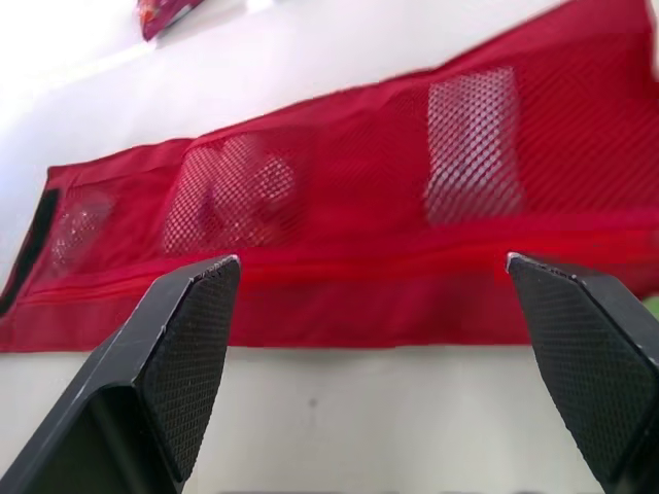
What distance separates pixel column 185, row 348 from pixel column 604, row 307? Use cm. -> Around 7.1 cm.
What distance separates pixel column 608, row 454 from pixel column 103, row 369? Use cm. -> Around 8.1 cm.
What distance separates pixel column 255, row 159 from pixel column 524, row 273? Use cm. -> Around 19.6 cm.
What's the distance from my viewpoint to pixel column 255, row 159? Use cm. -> Around 25.5 cm.
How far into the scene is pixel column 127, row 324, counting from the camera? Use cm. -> Around 6.5 cm.
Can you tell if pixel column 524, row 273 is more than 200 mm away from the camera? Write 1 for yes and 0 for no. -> 0
